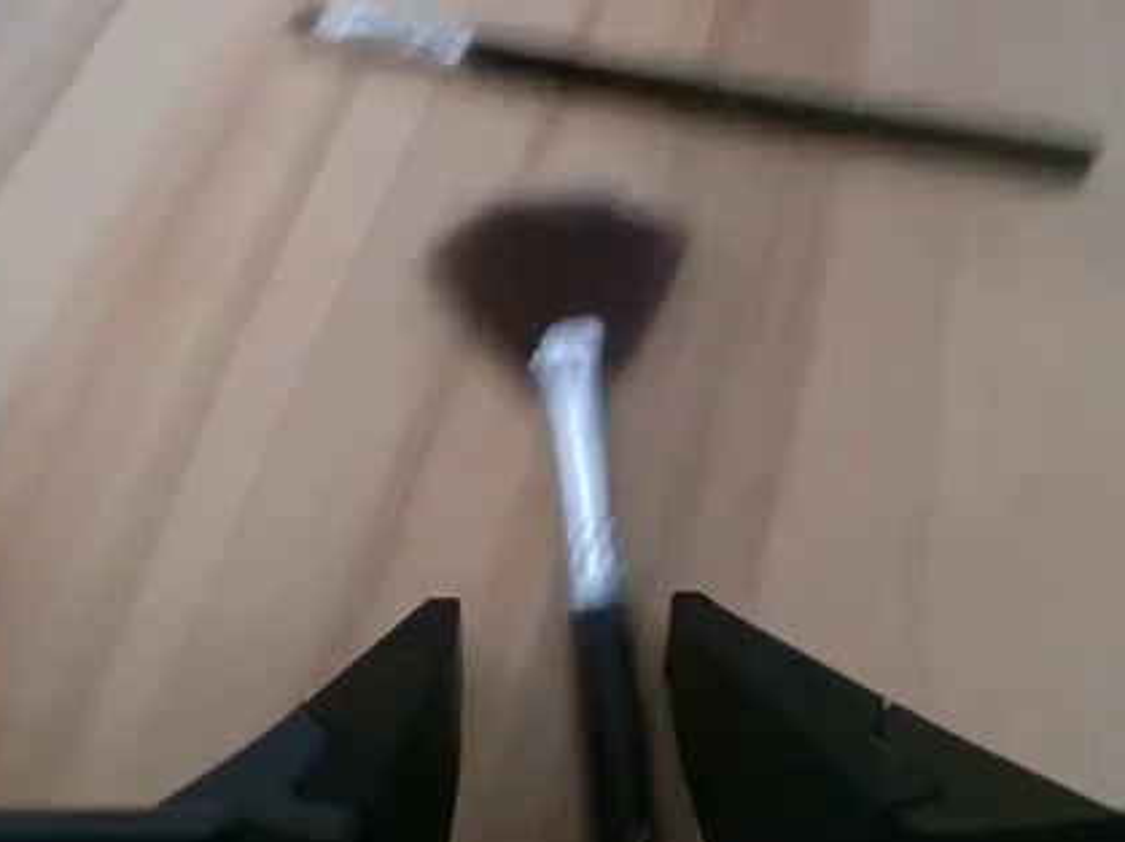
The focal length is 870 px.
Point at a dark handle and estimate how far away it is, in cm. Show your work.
Pixel: (808, 108)
Endpoints: (467, 55), (1094, 158)
Apparent size = sqrt((1094 - 467)^2 + (158 - 55)^2) = 635 px
Physical size: about 9.1 cm
Distance = focal length * physical size / apparent size = 870 * 9.1 / 635 = 12.5 cm
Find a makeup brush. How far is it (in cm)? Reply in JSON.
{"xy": [555, 267], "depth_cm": 12.0}
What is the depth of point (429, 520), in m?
0.105
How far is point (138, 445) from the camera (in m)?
0.120
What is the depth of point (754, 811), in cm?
7.9
